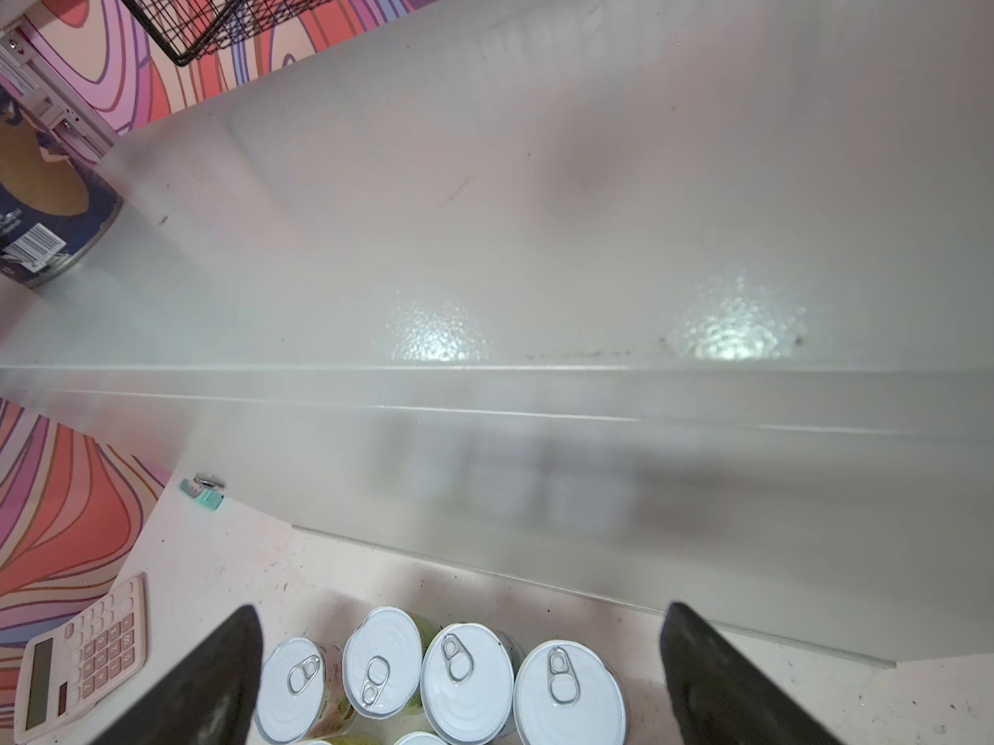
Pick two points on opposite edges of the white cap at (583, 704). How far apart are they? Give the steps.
Actual span ≈ 7.3 cm
Endpoints: (514, 704), (624, 704)
Apparent span = 624 - 514 = 110 px
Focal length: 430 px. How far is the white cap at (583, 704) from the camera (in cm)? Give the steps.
Depth = focal length × actual span / apparent span = 430 × 7.3 / 110 = 28.5 cm
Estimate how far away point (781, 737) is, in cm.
6.1
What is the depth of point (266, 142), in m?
0.214
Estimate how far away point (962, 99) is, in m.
0.080
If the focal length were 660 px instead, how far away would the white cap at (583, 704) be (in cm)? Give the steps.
Depth = focal length × actual span / apparent span = 660 × 7.3 / 110 = 43.8 cm
